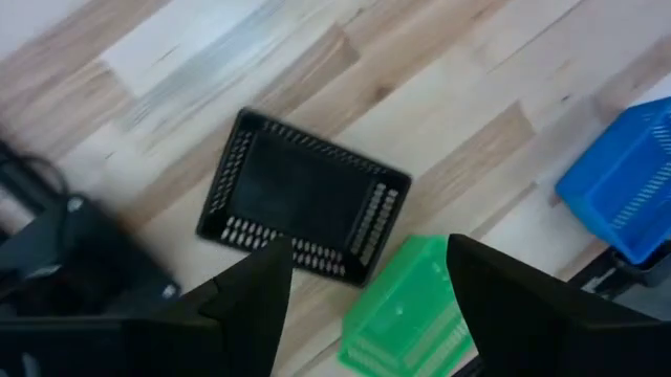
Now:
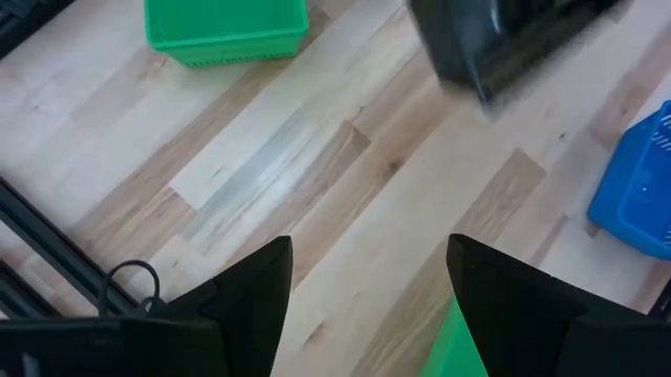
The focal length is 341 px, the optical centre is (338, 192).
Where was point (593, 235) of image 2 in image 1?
[554, 205]
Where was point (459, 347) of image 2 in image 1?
[398, 285]
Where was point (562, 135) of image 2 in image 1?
[566, 97]
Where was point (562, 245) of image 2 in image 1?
[522, 210]
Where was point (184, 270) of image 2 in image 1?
[117, 167]
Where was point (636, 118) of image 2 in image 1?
[645, 96]
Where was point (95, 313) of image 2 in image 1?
[6, 196]
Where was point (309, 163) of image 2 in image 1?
[284, 67]
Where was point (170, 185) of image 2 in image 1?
[103, 58]
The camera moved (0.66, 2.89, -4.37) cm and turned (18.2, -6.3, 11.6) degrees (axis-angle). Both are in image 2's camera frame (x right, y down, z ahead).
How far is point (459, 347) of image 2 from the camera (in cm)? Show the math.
Same point in image 1: (398, 285)
Lens distortion: small
Corrected for the turn = (398, 285) rotated by (-18.2, 6.3, -11.6) degrees = (483, 400)
Parallax in y = 400 - 347 = 53 px
Pixels from centre = 400 - 192 = 208 px
Depth = (focal length * move down - pixels from centre * move ahead) / parallax = (341 * 2.89 - 208 * (-4.37)) / 53 = (985.49 - (-908.96)) / 53 = 1894.45 / 53 = 35.7 cm
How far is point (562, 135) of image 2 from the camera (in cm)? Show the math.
Same point in image 1: (566, 97)
Lens distortion: small
Corrected for the turn = (566, 97) rotated by (-18.2, 6.3, -11.6) degrees = (595, 156)
Parallax in x = 595 - 562 = 33 px
Pixels from centre = 595 - 338 = 257 px
Depth = (focal length * move right - pixels from centre * move ahead) / parallax = (341 * 0.66 - 257 * (-4.37)) / 33 = (225.06 - (-1123.09)) / 33 = 1348.15 / 33 = 40.9 cm
